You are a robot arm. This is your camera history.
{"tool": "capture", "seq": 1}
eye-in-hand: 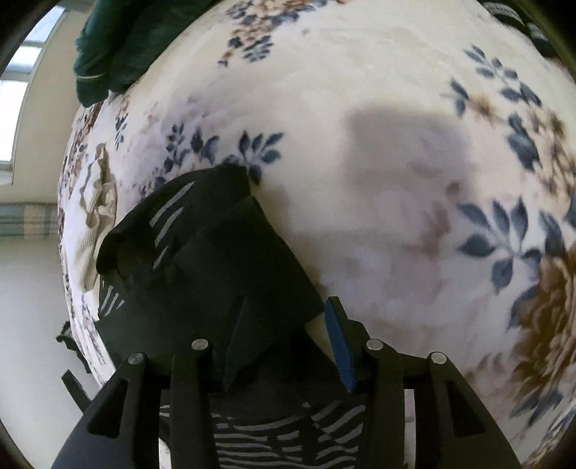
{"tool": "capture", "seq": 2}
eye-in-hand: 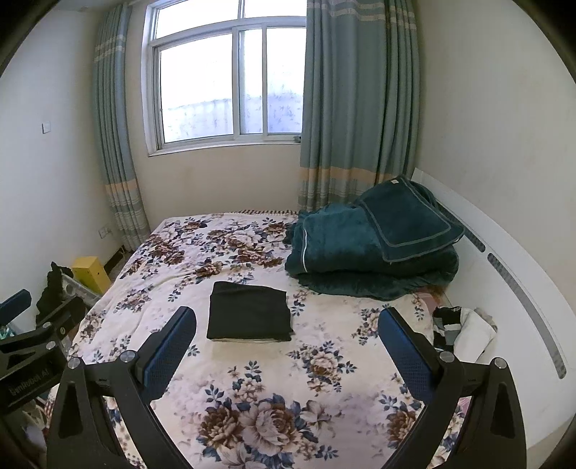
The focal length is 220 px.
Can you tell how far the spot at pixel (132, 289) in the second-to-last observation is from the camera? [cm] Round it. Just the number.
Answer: 27
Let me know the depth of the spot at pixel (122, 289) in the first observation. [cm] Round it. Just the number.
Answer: 29
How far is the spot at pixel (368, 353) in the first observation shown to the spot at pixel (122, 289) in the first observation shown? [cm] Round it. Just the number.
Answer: 38
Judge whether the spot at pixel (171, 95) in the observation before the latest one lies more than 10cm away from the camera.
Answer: yes
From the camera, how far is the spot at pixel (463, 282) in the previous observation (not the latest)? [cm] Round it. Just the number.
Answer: 12
